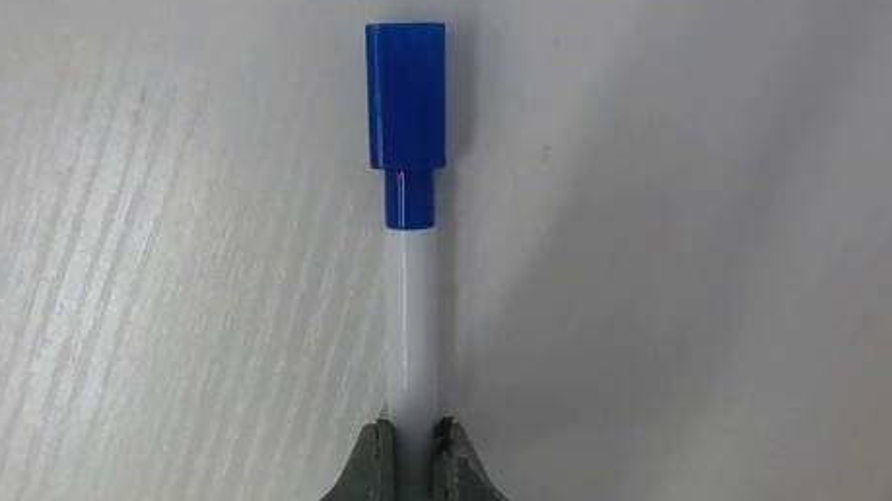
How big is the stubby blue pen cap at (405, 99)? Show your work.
Actual size ≈ 2.3 cm
Endpoints: (404, 24), (407, 170)
Size in the image = √((407 − 404)² + (170 − 24)²) = 146 px
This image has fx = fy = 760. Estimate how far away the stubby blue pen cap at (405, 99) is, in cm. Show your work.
Depth = focal length × actual size ÷ size in the image = 760 × 2.3 ÷ 146 = 12.0 cm
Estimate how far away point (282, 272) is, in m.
0.14
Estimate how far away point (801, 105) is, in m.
0.13
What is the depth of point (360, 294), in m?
0.14
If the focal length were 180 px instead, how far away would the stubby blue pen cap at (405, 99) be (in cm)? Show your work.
Depth = focal length × actual size ÷ size in the image = 180 × 2.3 ÷ 146 = 2.8 cm
